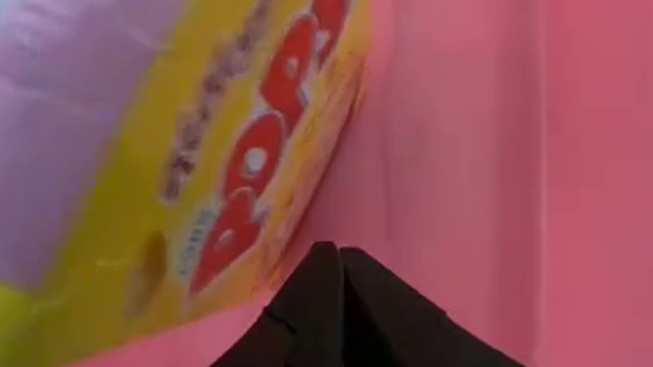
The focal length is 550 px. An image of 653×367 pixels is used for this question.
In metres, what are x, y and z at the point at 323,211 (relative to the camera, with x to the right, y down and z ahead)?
(-0.001, 0.008, 0.163)

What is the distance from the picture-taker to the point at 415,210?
0.159 metres

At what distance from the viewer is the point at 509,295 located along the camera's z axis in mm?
152

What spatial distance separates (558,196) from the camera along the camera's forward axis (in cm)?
15.4

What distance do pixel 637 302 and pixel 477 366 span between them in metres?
0.106

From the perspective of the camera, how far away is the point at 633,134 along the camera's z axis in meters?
0.154

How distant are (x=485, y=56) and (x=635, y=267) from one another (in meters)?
0.071

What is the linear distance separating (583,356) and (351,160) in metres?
0.081

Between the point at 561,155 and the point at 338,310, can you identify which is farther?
the point at 561,155

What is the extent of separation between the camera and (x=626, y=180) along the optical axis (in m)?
0.153

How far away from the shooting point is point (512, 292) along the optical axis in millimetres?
152

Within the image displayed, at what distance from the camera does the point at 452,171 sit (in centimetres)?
16.0

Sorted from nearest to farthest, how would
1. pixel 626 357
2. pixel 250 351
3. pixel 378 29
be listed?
pixel 250 351
pixel 626 357
pixel 378 29

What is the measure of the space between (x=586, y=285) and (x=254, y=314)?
0.301 ft

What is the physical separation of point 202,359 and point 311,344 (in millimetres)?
104

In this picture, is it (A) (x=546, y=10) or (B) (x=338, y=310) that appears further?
(A) (x=546, y=10)

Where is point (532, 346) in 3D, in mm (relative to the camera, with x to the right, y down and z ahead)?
(54, 43, 149)

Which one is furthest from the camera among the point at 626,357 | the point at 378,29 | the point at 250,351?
the point at 378,29

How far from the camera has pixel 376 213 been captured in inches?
6.33

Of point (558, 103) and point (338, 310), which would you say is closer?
point (338, 310)

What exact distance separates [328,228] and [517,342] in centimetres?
6.0

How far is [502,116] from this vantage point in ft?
0.525

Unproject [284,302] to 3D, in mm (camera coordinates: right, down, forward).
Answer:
(-6, 17, 79)
